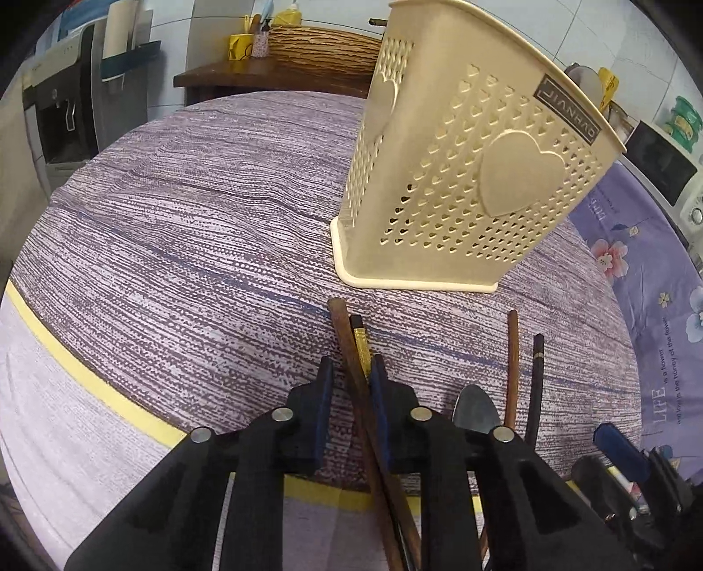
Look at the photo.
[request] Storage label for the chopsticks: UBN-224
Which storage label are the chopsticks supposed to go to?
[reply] The chopsticks should go to UBN-224.
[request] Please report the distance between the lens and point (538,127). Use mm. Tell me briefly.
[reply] Roughly 76 mm from the viewpoint.
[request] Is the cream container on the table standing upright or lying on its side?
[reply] Standing upright
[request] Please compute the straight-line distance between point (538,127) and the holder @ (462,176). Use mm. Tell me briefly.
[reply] Approximately 44 mm.
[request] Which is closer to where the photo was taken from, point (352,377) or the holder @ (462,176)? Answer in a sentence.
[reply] That would be the holder @ (462,176).
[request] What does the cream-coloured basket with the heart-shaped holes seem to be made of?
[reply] Molded plastic
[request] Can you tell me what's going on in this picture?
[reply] A black gripper reaches over a round table covered with a streaky purple-grey cloth, where chopsticks and a spoon lie near a cream perforated basket, with kitchen items in the background.
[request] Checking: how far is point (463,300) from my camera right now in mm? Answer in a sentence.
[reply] The camera is 182 mm from point (463,300).
